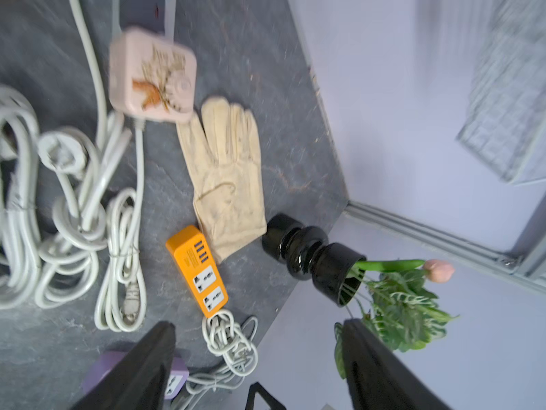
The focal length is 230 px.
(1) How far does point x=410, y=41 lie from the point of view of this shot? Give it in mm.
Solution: About 346 mm from the camera.
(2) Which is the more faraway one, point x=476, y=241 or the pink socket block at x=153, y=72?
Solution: Farther: point x=476, y=241
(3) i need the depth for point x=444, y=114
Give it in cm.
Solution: Looks like 40.9 cm.
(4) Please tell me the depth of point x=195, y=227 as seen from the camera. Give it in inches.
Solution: It's 13.5 in away.
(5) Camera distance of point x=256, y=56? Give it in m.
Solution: Approximately 0.342 m.
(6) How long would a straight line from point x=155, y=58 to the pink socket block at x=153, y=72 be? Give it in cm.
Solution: Somewhere around 1.1 cm.
